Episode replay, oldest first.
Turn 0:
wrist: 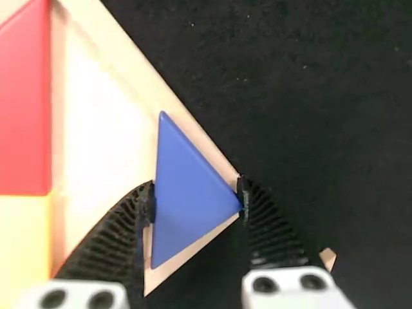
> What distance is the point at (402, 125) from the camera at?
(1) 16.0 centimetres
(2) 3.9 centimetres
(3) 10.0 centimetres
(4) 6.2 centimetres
1
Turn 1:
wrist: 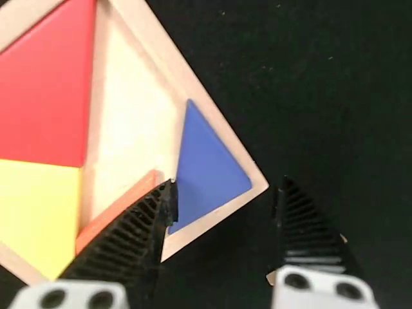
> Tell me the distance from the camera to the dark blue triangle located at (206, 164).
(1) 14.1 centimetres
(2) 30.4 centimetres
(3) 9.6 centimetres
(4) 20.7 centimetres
1
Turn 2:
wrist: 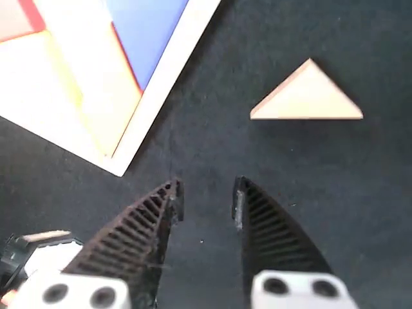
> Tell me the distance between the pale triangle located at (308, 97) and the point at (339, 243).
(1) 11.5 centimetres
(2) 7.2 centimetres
1
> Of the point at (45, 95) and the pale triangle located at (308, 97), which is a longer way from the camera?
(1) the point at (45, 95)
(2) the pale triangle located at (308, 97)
1
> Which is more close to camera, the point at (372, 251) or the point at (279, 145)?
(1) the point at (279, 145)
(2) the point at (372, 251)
1
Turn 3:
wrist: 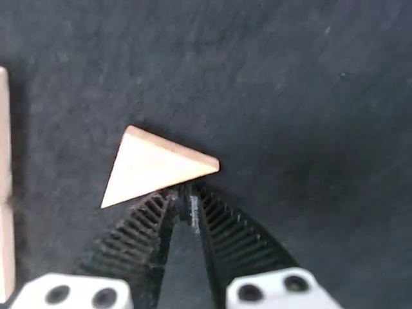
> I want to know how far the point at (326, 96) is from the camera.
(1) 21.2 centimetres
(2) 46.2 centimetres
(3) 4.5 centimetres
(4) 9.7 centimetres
4
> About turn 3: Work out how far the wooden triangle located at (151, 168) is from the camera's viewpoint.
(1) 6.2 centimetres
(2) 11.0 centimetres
2
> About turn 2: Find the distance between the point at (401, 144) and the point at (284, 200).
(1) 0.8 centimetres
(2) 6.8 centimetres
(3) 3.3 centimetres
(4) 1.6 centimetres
2
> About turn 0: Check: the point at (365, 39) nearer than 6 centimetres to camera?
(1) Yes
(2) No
2
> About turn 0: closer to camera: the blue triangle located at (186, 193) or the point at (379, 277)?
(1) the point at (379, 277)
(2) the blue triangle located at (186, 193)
2
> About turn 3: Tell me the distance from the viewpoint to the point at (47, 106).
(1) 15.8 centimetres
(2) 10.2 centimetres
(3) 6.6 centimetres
2
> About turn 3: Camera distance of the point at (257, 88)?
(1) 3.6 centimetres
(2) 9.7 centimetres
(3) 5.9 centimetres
2
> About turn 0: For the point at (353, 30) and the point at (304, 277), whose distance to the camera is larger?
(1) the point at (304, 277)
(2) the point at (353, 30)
2
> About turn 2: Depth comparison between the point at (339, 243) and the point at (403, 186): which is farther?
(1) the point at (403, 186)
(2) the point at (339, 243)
2
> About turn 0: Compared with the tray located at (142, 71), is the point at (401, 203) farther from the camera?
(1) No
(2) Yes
2
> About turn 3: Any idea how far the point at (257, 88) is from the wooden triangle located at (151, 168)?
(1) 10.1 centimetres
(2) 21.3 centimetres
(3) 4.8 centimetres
3
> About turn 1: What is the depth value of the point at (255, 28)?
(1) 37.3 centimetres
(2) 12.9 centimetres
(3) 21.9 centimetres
2
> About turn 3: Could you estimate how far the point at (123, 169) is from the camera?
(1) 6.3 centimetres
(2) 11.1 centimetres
2
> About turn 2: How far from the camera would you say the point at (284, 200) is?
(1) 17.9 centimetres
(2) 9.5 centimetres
1
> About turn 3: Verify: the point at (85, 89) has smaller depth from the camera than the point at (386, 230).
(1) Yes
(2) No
1
